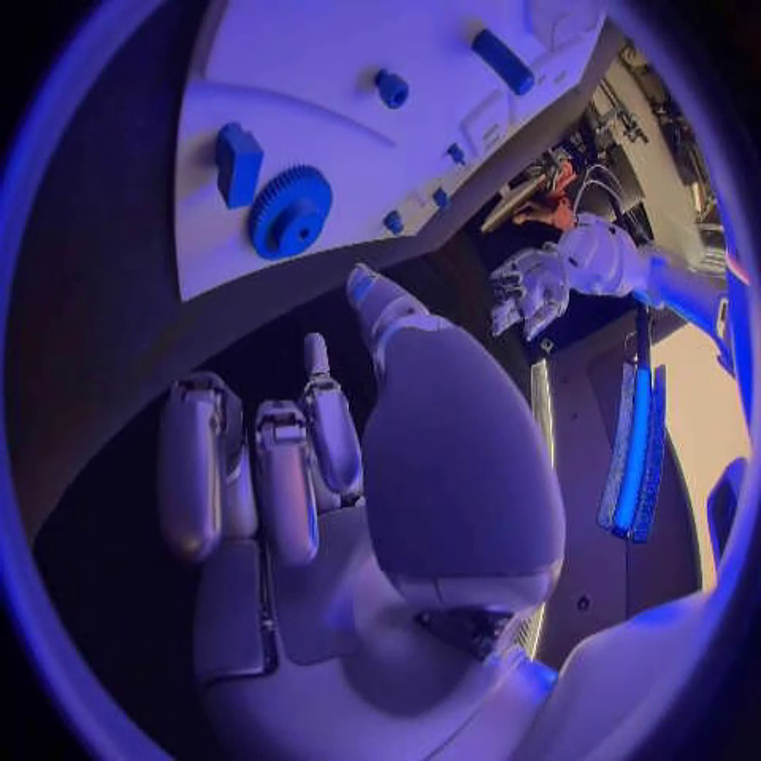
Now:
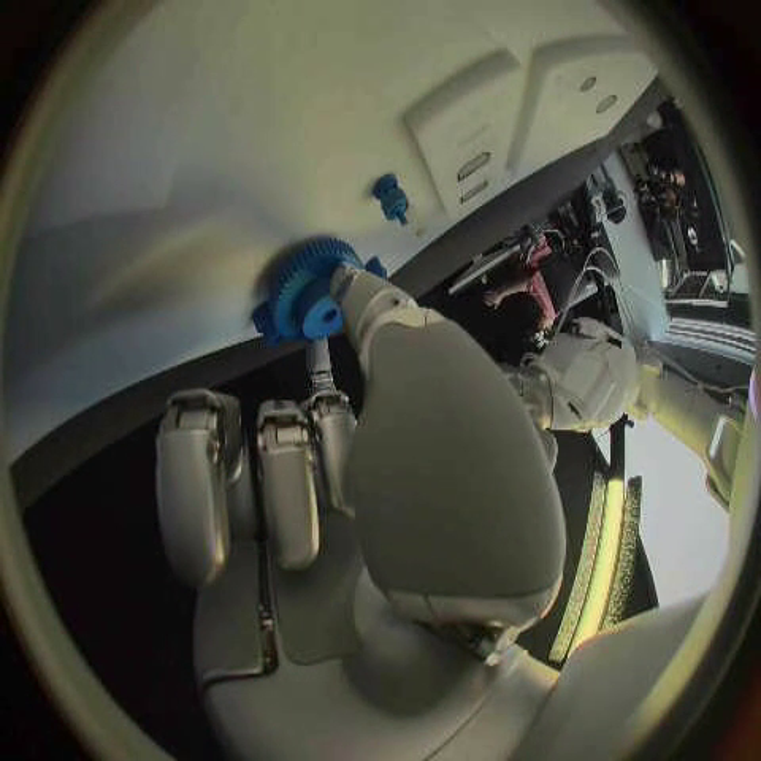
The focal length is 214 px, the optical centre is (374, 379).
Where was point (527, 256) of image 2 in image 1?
[552, 184]
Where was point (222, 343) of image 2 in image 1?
[364, 236]
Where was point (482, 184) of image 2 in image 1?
[496, 138]
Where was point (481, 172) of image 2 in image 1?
[494, 133]
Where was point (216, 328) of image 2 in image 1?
[369, 222]
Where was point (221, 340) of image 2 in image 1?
[365, 233]
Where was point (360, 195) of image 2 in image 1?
[443, 154]
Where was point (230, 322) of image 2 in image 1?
[375, 220]
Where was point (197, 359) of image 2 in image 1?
[349, 245]
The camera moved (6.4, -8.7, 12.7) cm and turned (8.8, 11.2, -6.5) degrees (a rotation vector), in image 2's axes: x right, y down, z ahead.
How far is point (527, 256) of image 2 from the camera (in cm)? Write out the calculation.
Same point in image 1: (552, 184)
Lens distortion: too large to triangulate
Estimated depth ≈ 104.5 cm
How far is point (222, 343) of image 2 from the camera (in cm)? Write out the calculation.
Same point in image 1: (364, 236)
Lens distortion: too large to triangulate
Estimated depth ≈ 13.4 cm
